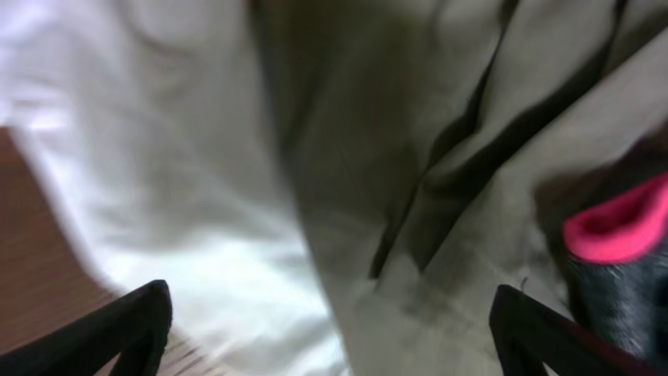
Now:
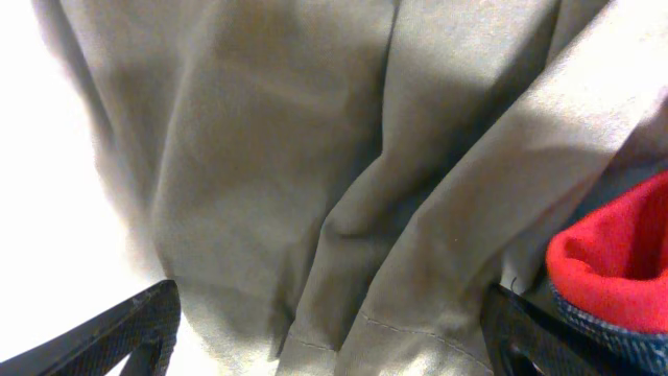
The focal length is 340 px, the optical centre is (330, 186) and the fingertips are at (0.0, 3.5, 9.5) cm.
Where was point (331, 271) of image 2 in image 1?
[425, 214]
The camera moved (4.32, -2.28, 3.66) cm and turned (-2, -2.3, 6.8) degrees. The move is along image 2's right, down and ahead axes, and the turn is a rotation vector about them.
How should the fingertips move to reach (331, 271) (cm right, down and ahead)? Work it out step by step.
Same point in image 1: (425, 214)
Lens distortion: small
Corrected for the turn = (425, 214) rotated by (2, 2.3, -6.8) degrees = (442, 190)
Parallax in x = 442 − 331 = 111 px
Pixels from centre = 442 − 330 = 112 px
Depth = (focal length × move right − pixels from centre × move ahead) / parallax = (340 × 4.32 − 112 × 3.66) / 111 = (1468.8 − 409.92) / 111 = 1058.88 / 111 = 9.5 cm
Right of the camera = (x − centre x) × depth / focal length = (331 − 330) × 9.5 / 340 = 0.0 cm
Down from the camera = (y − centre y) × depth / focal length = (271 − 186) × 9.5 / 340 = 2.4 cm
From the fingertips = (right, down, depth) − fingertips = (0.0, 2.4, 9.5) − (0.0, 3.5, 9.5) = (0.0, -1.1, 0.0) cm
Is that point where the fingertips would close? maybe
